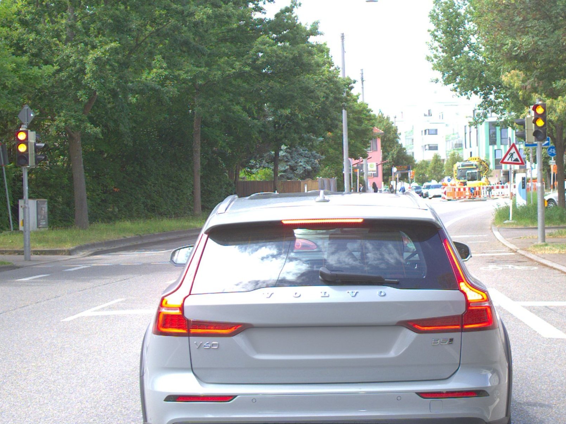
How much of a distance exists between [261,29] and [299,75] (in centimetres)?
244

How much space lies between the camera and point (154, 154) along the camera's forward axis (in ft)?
175

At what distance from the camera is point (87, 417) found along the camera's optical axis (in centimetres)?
841

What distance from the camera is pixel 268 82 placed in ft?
167

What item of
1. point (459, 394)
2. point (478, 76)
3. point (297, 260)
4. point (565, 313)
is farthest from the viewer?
point (478, 76)

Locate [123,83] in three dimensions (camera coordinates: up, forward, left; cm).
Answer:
(426, 4057, 534)

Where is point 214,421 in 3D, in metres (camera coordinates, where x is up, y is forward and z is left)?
(-0.93, 5.41, 0.30)

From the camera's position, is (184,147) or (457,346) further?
(184,147)

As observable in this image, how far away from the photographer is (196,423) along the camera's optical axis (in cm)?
537

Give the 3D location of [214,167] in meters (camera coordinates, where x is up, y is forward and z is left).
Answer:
(2.20, 59.95, 3.36)

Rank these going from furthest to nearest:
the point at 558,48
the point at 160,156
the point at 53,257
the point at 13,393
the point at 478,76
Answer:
the point at 160,156
the point at 478,76
the point at 53,257
the point at 558,48
the point at 13,393

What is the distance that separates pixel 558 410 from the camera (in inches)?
326

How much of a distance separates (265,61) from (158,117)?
524 cm

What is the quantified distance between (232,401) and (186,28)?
3450 centimetres

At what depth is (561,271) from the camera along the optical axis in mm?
20609

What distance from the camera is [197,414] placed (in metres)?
5.39

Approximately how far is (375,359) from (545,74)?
2196cm

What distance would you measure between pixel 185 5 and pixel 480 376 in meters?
29.6

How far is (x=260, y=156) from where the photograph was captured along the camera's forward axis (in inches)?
2698

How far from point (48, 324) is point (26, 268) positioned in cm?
1323

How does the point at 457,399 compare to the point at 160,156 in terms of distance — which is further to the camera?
the point at 160,156

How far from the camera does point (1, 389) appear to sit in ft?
32.5
